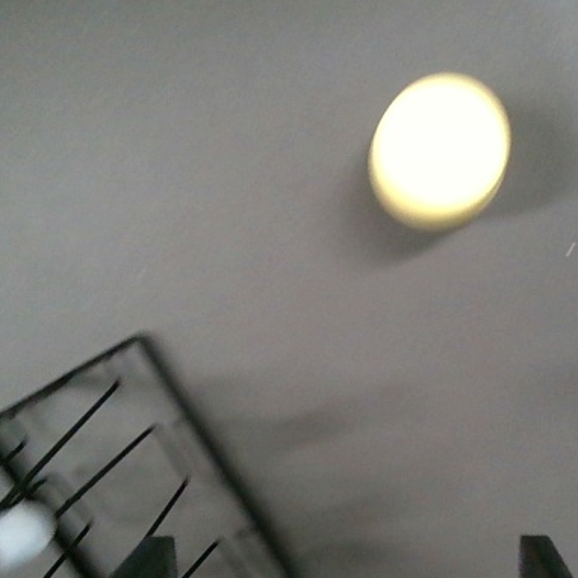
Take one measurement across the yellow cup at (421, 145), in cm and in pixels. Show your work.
Actual span ≈ 5.9 cm
Opposite edges: (376, 131), (504, 173)
Apparent span = √((504 − 376)² + (173 − 131)²) = 135 px
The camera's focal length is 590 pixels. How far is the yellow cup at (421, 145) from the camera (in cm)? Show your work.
Distance from the camera = focal length × actual span / apparent span = 590 × 5.9 / 135 = 25.8 cm
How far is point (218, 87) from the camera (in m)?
0.325
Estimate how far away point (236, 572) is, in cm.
40.1
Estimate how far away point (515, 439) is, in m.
0.369
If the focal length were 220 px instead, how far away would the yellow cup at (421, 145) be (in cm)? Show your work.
Distance from the camera = focal length × actual span / apparent span = 220 × 5.9 / 135 = 9.6 cm
